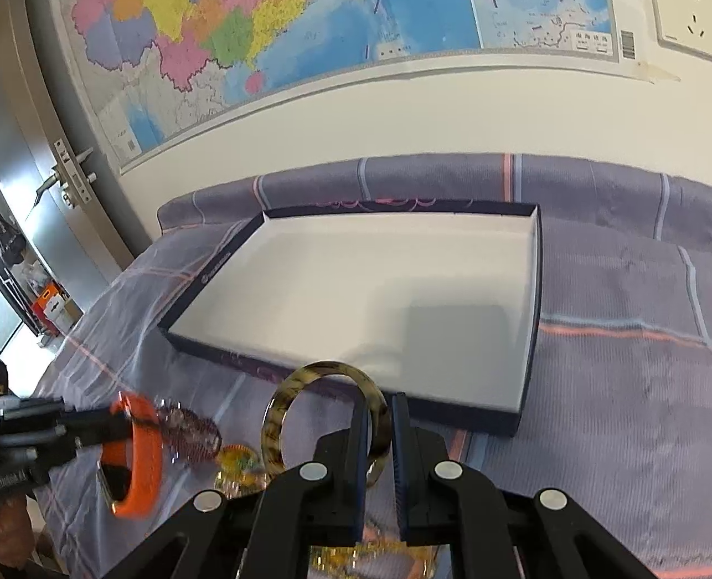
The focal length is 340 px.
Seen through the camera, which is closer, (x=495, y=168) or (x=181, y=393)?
(x=181, y=393)

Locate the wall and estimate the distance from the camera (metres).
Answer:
(431,111), 0.317 metres

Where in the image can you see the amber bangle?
[281, 407]

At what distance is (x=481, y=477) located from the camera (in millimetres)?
69

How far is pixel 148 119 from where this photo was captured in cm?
48.4

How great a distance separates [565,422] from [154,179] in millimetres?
764

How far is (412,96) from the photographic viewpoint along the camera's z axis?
12.34 inches

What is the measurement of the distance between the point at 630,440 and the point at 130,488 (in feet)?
0.82

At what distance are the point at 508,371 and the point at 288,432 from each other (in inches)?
5.43

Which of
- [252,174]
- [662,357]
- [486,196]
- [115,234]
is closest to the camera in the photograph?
[662,357]

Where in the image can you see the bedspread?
(680, 383)

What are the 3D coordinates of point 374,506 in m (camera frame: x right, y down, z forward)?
(0.008, 0.108, 0.144)

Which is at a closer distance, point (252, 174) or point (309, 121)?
point (309, 121)

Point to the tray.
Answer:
(533, 294)

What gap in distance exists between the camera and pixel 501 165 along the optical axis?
11.89 inches

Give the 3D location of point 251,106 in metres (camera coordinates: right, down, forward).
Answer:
(-0.144, -0.249, 0.398)

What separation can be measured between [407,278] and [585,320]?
0.449 ft

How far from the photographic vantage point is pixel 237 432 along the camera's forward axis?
202mm

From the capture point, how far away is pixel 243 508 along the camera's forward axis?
0.07m

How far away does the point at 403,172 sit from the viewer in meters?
0.36

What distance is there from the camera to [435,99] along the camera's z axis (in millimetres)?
305
